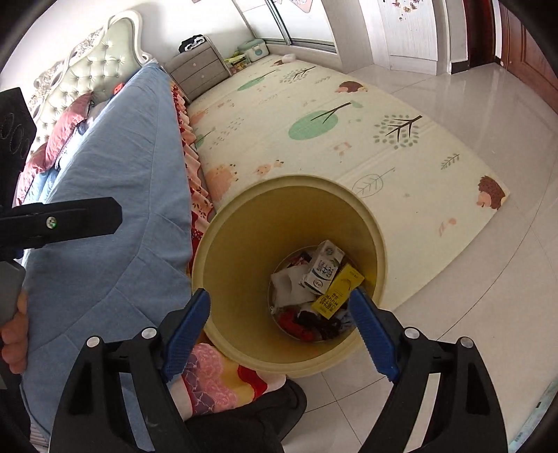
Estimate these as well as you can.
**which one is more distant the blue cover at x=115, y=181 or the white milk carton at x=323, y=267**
The white milk carton.

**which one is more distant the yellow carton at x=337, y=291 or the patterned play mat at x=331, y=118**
The patterned play mat.

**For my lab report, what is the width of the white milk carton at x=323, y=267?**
About 63 millimetres.

